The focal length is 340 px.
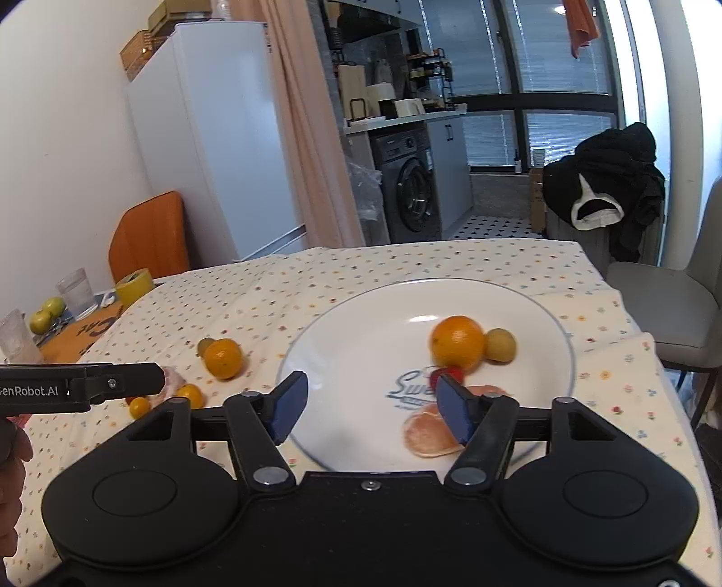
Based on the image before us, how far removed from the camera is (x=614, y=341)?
0.767 feet

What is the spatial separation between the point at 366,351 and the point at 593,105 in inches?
102.15

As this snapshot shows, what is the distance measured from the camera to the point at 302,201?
1.237 meters

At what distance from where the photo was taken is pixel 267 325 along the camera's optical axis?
0.373 metres

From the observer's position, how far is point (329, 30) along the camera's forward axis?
4.131ft

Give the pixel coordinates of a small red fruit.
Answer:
[456,375]

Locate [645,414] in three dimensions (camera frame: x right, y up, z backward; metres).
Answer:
(0.192, -0.081, -0.167)

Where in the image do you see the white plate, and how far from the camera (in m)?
(361, 325), 0.298 m

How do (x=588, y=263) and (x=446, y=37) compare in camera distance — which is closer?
(x=588, y=263)

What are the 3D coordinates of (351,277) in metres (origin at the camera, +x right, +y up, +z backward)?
(-0.027, 0.028, -0.444)

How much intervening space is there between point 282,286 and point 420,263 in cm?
19.3

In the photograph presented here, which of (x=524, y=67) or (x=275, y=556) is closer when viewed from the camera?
(x=275, y=556)

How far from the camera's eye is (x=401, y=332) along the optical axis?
0.970ft

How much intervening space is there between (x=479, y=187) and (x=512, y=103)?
77.1 cm

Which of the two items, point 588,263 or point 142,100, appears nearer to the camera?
point 588,263

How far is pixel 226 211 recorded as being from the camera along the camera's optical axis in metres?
0.987

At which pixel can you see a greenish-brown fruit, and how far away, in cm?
(500,344), 23.5 cm

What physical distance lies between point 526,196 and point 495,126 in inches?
24.68

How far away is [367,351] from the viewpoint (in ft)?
0.936

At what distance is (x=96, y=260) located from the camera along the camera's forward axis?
3.406ft
